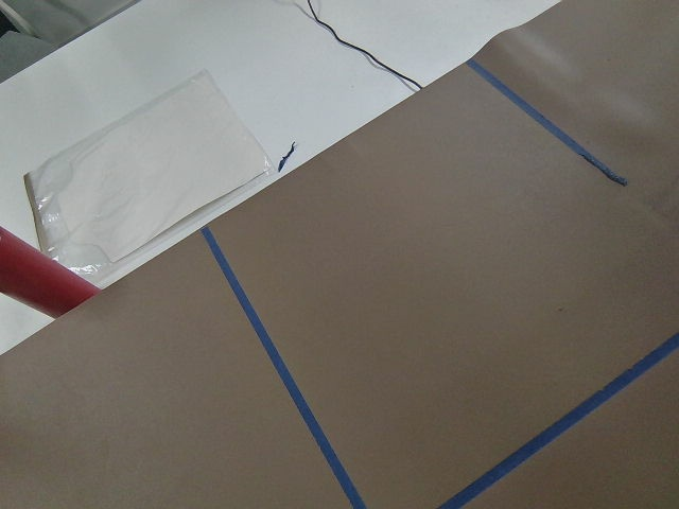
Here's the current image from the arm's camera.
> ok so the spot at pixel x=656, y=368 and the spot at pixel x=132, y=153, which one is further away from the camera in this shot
The spot at pixel x=132, y=153
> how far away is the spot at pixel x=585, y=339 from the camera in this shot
~0.457 m
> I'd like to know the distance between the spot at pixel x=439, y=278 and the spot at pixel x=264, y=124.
~0.441 m
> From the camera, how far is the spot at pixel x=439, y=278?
~0.512 m
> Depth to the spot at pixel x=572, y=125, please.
~0.564 m
